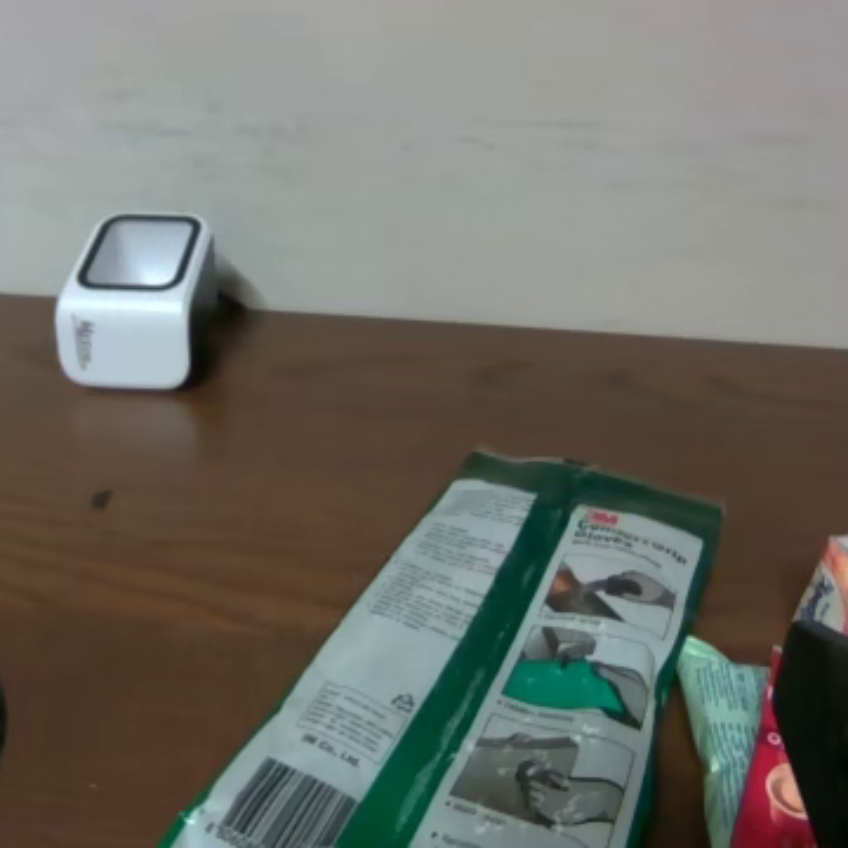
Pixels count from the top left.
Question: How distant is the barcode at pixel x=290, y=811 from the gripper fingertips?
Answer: Around 17.4 cm

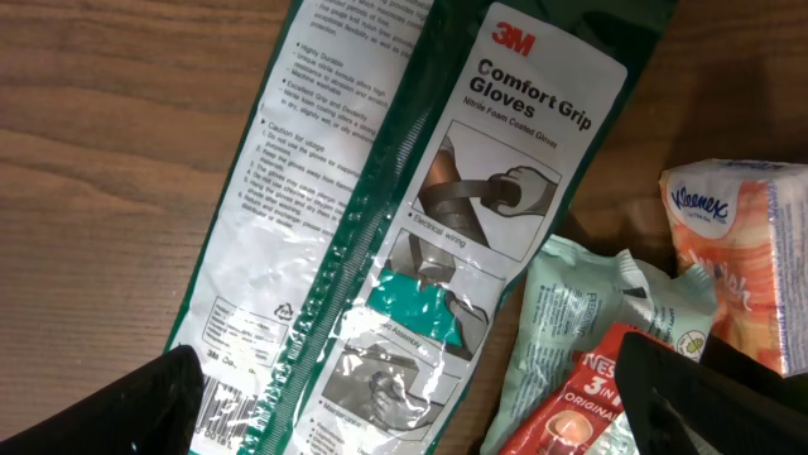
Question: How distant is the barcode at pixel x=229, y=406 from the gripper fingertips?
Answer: Around 13.0 cm

